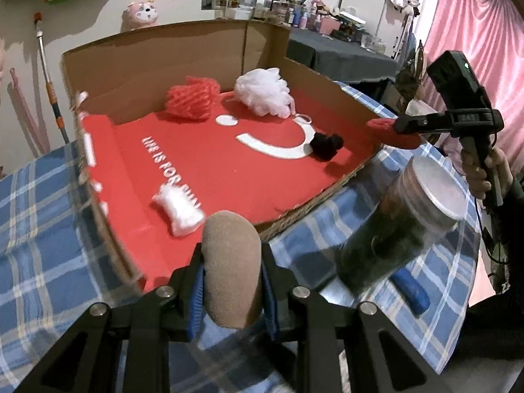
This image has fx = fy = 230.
If a function returns true when its first argument is farther from the camera, does `check(the black pom-pom, the small blue block near <412, 290>)` return true?
Yes
After turning this image a quarter turn clockwise, is the small blue block near <412, 290> below or above the red netted puff?
Below
To set a cup at the far right of the pair in the image, next to which object should it go, the small blue block near <412, 290> or the red netted puff?
The small blue block
If pixel size alone were used to judge real size, would that method overestimate or underestimate the red netted puff relative to the small blue block near <412, 290>?
Underestimate
In which direction, left or right, would the shallow cardboard box near <172, 51> travel across the frame if it were brought toward the middle?
Right
